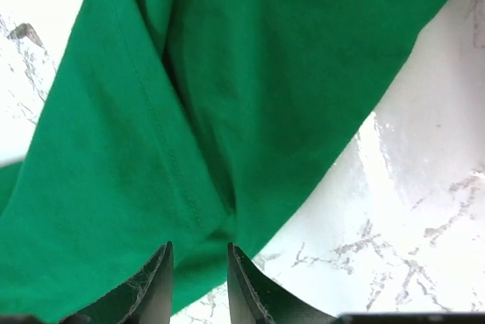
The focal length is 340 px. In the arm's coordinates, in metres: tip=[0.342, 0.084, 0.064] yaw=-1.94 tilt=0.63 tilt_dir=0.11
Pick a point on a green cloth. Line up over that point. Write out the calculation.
Green cloth: at (200, 111)
Spot straight below the gripper: (226, 217)
Error right in the picture ≈ -0.016 m
Error up in the picture ≈ 0.057 m
Picture right, in the arm's axes = (cos(yaw), sin(yaw)) = (cos(-1.94), sin(-1.94)) = (-0.361, -0.933)
Picture up, in the arm's axes = (-sin(yaw), cos(yaw)) = (0.933, -0.361)
Move = error right × picture right + error up × picture up = -0.016 × (-0.361, -0.933) + 0.057 × (0.933, -0.361) = (0.059, -0.006) m
New position = tip + move = (0.342, 0.084) + (0.059, -0.006) = (0.401, 0.078) m
Distance to move = √(0.059² + (-0.006)²) = 0.059 m
Lined up before the move (within 0.02 m)? 0.059 ≥ 0.02, so no
